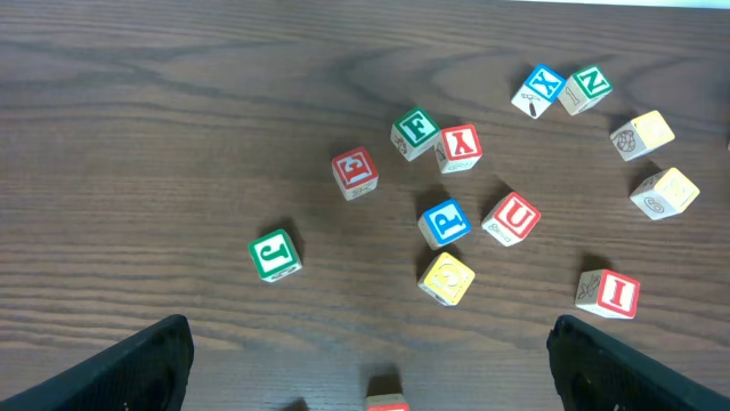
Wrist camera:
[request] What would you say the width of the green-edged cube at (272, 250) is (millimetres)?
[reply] I'd estimate 31mm.
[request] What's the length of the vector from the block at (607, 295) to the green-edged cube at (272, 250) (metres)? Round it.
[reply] Estimated: 0.26m.
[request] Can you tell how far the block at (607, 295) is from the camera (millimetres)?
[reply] It's 284mm away.
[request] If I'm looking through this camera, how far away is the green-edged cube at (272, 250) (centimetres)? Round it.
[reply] Depth: 28cm.
